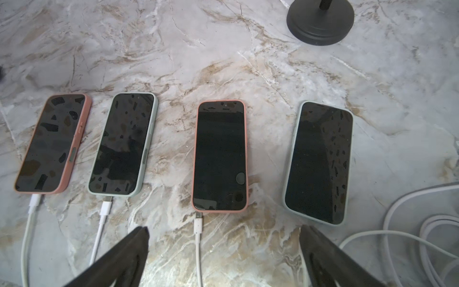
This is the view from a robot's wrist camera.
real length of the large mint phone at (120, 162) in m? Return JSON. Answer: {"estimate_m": 0.147}
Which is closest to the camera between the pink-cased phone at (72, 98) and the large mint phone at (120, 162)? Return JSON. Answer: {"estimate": "large mint phone"}
